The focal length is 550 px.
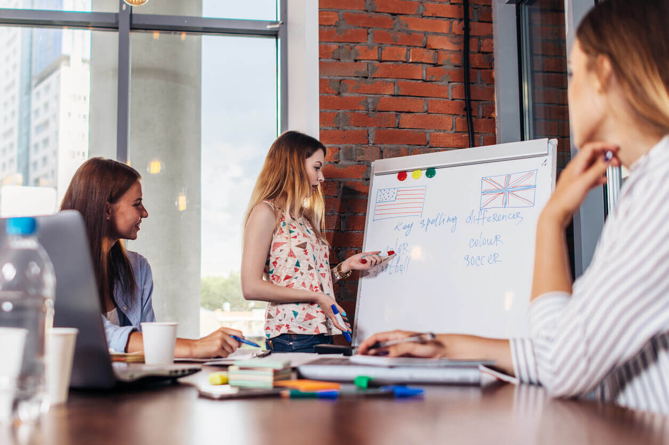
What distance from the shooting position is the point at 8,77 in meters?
3.08

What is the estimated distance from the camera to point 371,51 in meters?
2.90

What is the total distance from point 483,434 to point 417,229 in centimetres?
180

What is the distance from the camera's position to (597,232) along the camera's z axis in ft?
7.34

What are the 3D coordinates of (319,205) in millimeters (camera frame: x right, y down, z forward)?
(-70, -80, 2568)

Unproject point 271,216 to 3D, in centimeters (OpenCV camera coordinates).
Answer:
(-26, -2, 228)

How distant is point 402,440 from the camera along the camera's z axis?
0.54 m

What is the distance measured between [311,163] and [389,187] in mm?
382

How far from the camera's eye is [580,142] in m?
0.93

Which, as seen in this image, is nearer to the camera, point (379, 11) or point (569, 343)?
point (569, 343)

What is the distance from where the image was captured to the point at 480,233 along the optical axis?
219 cm

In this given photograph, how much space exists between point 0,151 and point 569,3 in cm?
300

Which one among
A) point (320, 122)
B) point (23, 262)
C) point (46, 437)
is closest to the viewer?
point (46, 437)

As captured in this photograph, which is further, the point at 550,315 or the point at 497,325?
the point at 497,325

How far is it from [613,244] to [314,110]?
220cm

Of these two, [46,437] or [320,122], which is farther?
[320,122]

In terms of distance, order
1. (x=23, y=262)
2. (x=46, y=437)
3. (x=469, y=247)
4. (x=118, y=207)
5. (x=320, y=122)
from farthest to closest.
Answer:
(x=320, y=122) > (x=469, y=247) > (x=118, y=207) > (x=23, y=262) > (x=46, y=437)

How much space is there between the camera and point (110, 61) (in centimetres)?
309

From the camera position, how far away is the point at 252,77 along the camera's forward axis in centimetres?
320

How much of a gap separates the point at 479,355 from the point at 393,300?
1349 mm

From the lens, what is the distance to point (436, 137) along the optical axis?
293 cm

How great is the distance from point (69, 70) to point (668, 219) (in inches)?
124

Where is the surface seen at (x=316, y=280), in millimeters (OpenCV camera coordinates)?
(-74, 246, 2309)
